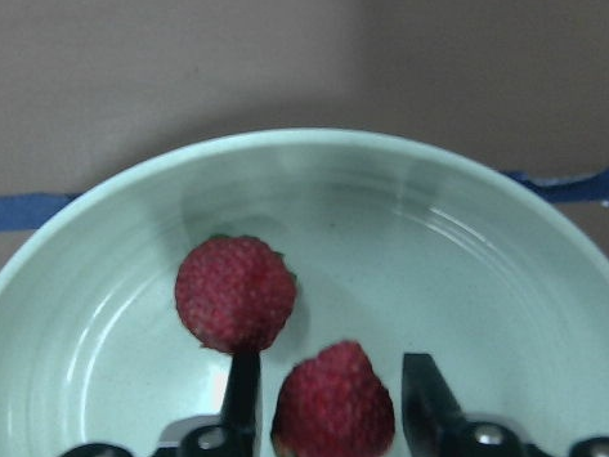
The estimated depth of the pale green plate seen at <513, 270> from the camera is 15.9 centimetres.
Point <507, 277> has a depth from the camera of 16.1 centimetres.
The camera sees point <595, 292> at a depth of 15.5 centimetres.
A straight line from point <153, 110> to point <595, 292> would be 12.3 centimetres long.
